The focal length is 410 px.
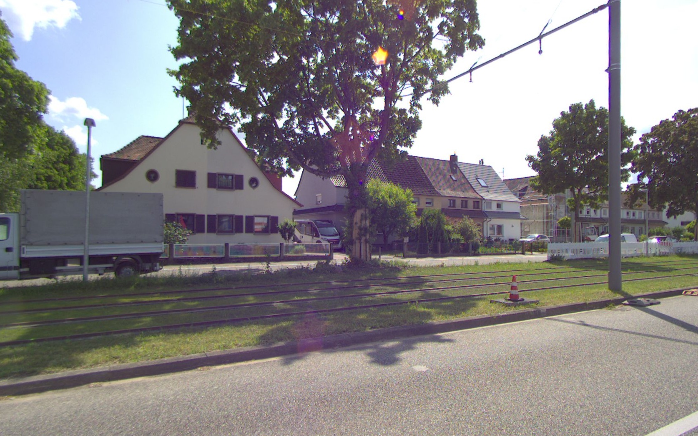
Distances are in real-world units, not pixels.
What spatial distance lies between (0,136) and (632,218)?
75041 millimetres

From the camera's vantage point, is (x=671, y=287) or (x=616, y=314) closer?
(x=616, y=314)

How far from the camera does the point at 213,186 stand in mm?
28036

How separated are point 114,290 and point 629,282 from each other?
14.2 metres

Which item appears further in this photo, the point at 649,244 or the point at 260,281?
the point at 649,244

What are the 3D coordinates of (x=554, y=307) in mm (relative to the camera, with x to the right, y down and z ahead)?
(4221, 1767, 8410)

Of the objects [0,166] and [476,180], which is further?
[476,180]

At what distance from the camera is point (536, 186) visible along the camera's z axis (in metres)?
27.9

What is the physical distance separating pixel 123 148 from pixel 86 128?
17.7 meters

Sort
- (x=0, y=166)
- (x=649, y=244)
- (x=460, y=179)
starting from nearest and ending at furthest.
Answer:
(x=0, y=166) → (x=649, y=244) → (x=460, y=179)

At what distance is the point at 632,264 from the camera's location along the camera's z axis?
19571 millimetres

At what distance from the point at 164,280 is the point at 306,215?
30395 mm

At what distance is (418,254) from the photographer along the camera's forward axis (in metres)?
28.2

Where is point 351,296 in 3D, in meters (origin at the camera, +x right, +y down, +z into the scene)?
(0.07, 1.80, 9.75)

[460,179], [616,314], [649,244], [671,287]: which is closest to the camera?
[616,314]

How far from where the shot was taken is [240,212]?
2886cm

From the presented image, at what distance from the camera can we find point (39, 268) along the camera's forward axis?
38.8ft

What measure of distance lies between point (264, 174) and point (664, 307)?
25.2 m

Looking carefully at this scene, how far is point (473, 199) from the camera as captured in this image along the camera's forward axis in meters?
47.6

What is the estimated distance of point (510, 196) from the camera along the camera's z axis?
50263 mm

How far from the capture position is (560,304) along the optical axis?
855cm

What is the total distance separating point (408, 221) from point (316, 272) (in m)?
21.4

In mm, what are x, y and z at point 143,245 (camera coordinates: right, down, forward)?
(-6646, 864, 13234)
